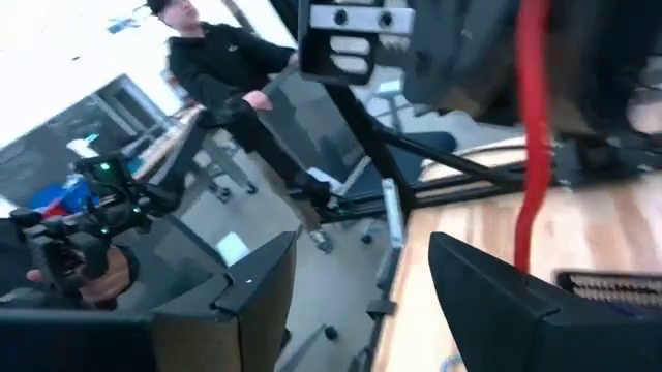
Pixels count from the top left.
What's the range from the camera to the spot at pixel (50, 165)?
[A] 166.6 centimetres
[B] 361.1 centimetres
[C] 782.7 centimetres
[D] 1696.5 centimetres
[B]

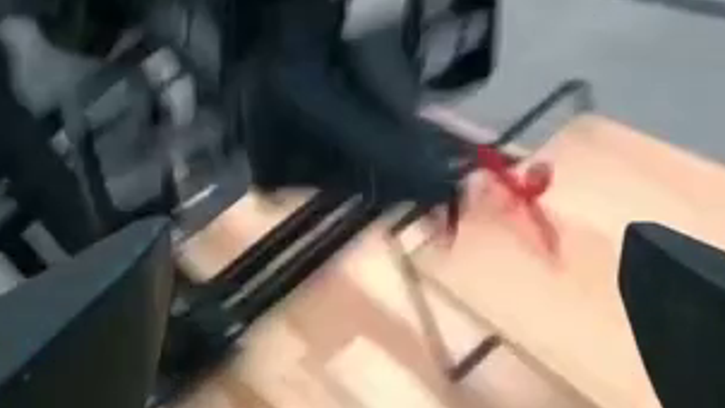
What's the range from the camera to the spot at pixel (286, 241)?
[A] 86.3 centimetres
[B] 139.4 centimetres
[A]

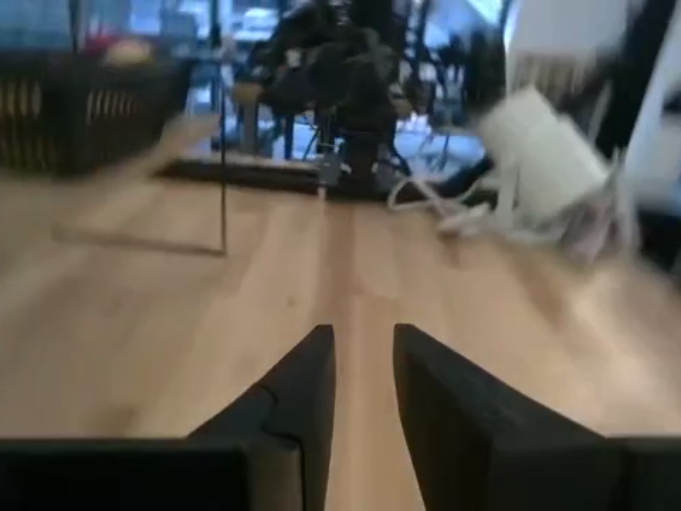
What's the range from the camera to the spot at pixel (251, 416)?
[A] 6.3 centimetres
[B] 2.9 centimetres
[A]

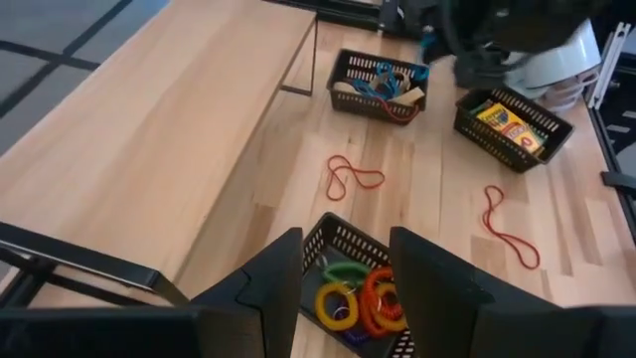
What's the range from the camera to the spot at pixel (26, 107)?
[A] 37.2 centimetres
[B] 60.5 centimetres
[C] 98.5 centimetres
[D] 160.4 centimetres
[D]

